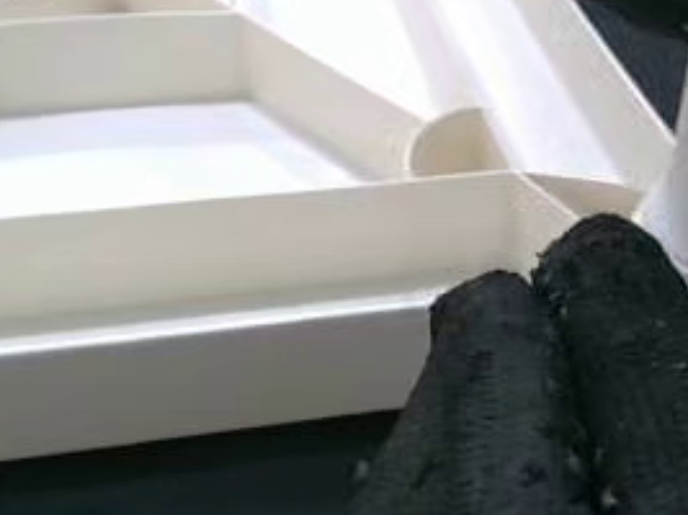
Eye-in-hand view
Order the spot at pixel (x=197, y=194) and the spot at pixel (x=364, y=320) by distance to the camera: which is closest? The spot at pixel (x=364, y=320)
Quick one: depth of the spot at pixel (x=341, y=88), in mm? About 282 millimetres
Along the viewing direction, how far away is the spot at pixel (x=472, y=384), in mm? About 72 millimetres
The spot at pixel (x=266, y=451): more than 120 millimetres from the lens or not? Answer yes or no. Yes
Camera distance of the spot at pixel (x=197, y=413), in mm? About 219 millimetres
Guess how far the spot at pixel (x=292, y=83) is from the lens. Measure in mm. About 298 millimetres
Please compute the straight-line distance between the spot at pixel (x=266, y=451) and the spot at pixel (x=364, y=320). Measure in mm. About 37 millimetres
